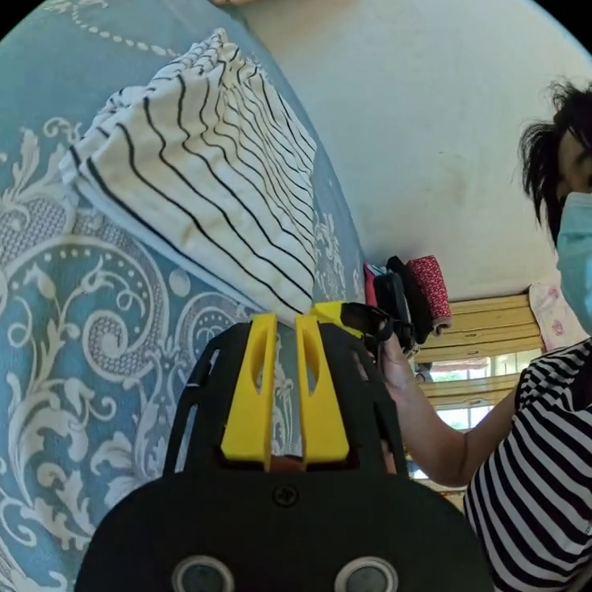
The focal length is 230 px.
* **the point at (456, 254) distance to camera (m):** 1.194
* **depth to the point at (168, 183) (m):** 0.122
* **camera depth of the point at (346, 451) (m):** 0.058
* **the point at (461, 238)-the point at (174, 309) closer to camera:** point at (174, 309)
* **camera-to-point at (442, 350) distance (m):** 1.620
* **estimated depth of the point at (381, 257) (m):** 1.303
